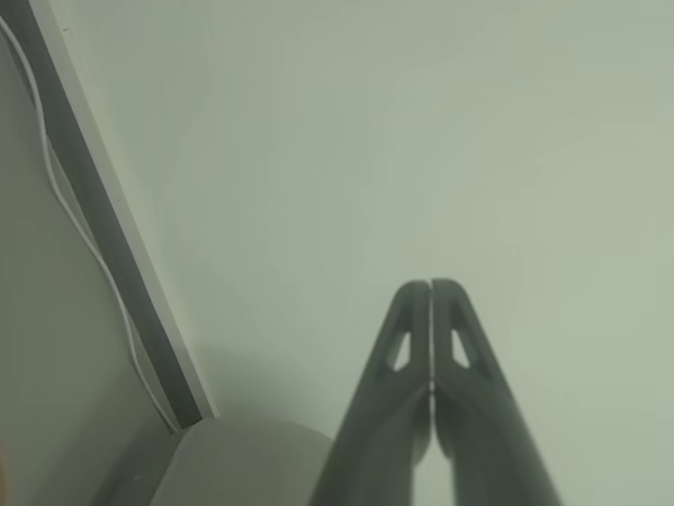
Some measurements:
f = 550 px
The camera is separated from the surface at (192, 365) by 0.934 meters.
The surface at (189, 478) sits 0.732 meters from the camera.
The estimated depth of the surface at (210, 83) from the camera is 0.674 meters.
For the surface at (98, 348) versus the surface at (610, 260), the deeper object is the surface at (98, 348).
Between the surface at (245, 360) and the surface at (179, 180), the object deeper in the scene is the surface at (245, 360).
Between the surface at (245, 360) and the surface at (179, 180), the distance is 0.308 meters.
